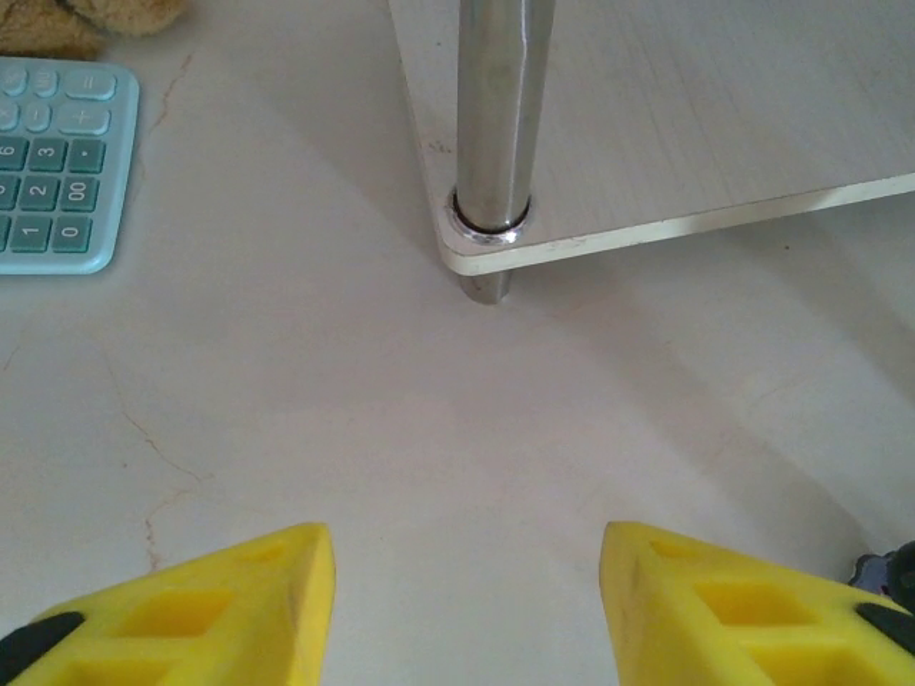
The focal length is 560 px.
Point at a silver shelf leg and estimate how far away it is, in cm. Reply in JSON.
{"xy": [503, 46], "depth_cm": 14.3}
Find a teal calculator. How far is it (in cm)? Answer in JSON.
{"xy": [67, 113], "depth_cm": 27.4}
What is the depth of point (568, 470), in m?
0.233
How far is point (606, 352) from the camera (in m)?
0.249
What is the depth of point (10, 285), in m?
0.262
